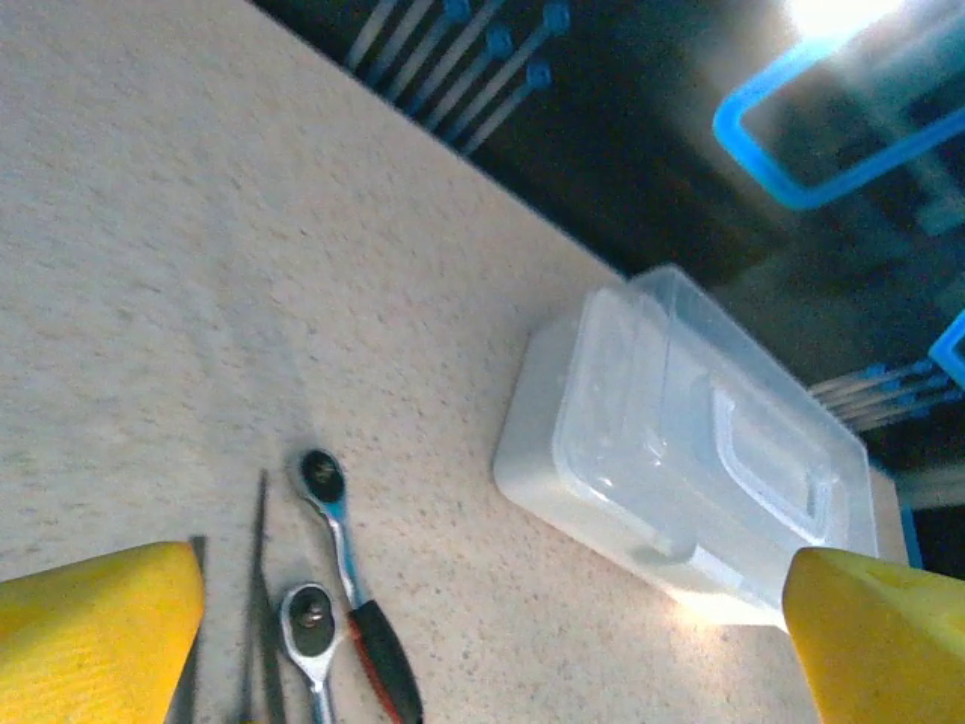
Right or left: which direction should I push the case at [709, 453] to close its gap with the photo's centre line?
A: left B: right
Answer: A: left
In the camera's view, shifting the gripper which way, right or left, would widen the sideways gap to the red-black handle?
A: left B: right
Answer: B: right
